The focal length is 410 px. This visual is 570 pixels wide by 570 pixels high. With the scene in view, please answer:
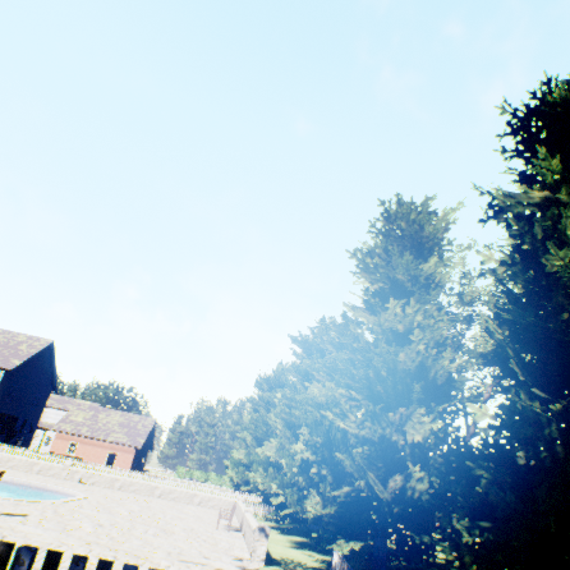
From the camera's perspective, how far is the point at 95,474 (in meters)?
24.3

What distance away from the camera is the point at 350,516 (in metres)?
10.8

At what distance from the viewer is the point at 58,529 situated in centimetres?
1027

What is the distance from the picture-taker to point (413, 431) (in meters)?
11.1

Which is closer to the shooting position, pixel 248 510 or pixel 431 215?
pixel 431 215

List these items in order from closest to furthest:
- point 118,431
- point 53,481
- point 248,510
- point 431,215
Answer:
point 431,215 < point 248,510 < point 53,481 < point 118,431

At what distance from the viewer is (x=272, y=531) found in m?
19.9

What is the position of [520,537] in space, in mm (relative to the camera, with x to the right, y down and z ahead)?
(3119, 3343, 5049)

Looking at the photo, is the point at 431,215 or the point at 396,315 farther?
the point at 431,215

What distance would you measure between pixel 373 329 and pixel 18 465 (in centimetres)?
2416

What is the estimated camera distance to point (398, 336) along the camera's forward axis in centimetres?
1306

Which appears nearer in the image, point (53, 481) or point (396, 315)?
point (396, 315)

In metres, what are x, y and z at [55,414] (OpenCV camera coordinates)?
(-37.31, 21.44, 64.42)

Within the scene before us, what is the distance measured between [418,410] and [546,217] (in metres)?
6.32

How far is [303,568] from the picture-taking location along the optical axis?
12.0m

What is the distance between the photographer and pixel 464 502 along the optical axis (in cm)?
716

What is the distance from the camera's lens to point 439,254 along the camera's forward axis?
14.9m

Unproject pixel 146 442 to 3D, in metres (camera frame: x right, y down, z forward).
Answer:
(-19.79, 22.86, 56.22)

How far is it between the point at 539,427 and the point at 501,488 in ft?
3.80

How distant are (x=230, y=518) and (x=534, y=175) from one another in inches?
648

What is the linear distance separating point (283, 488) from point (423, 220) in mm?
12260

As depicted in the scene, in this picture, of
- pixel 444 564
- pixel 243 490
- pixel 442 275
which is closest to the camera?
pixel 442 275

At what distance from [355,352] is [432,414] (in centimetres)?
329
